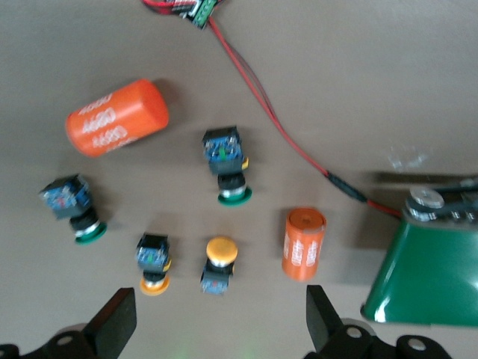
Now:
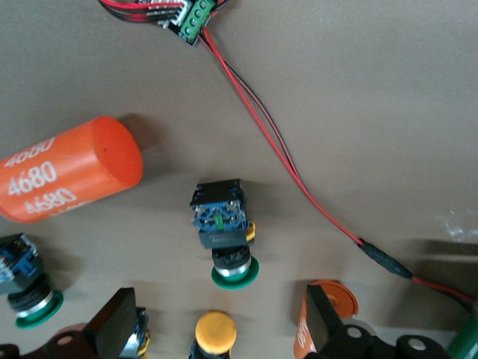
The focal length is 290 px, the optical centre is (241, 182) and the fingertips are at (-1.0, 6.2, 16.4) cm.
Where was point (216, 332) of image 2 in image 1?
[222, 248]
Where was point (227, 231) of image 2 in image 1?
[228, 161]
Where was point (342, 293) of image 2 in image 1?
[315, 215]
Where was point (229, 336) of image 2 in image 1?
[232, 251]
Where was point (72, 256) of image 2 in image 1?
[114, 192]
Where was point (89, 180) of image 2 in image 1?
[136, 121]
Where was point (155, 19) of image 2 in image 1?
[177, 12]
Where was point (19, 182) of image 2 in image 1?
[90, 123]
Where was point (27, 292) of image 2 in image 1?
[83, 216]
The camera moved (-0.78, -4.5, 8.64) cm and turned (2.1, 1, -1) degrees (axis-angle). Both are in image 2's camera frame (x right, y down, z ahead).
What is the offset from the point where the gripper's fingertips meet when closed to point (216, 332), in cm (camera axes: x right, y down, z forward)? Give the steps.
Same point in image 1: (222, 248)
Lens distortion: small
Without the rotation = (222, 248) rotated by (-2.1, -1, 1) degrees = (215, 259)
Shift in y = 259 - 332 = -73 px
Pixels from centre = 259 - 182 = 77 px
Depth = (focal length * move down - pixels from centre * move ahead) / shift = (290 * (-4.5) - 77 * 8.64) / (-73) = (-1305 - 665.28) / (-73) = -1970.28 / (-73) = 27.0 cm
Right of the camera = (x - centre x) * depth / focal length = (216 - 241) * 27.0 / 290 = -2.3 cm
Down from the camera = (y - centre y) * depth / focal length = (332 - 182) * 27.0 / 290 = 14.0 cm
Offset = (right, down, depth) - fingertips = (-2.3, 14.0, 27.0) - (-1.0, 6.2, 16.4) = (-1.3, 7.8, 10.6) cm
Between the fingers? no
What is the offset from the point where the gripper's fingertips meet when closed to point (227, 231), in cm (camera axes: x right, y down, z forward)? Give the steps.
Same point in image 1: (228, 161)
Lens distortion: small
Without the rotation = (228, 161) rotated by (-2.1, -1, 1) degrees = (223, 171)
Shift in y = 171 - 231 = -60 px
Pixels from centre = 171 - 182 = -11 px
Depth = (focal length * move down - pixels from centre * move ahead) / shift = (290 * (-4.5) - (-11) * 8.64) / (-60) = (-1305 - (-95.04)) / (-60) = -1209.96 / (-60) = 20.2 cm
Right of the camera = (x - centre x) * depth / focal length = (227 - 241) * 20.2 / 290 = -1.0 cm
Down from the camera = (y - centre y) * depth / focal length = (231 - 182) * 20.2 / 290 = 3.4 cm
Offset = (right, down, depth) - fingertips = (-1.0, 3.4, 20.2) - (-1.0, 6.2, 16.4) = (0.0, -2.8, 3.8) cm
Between the fingers? no
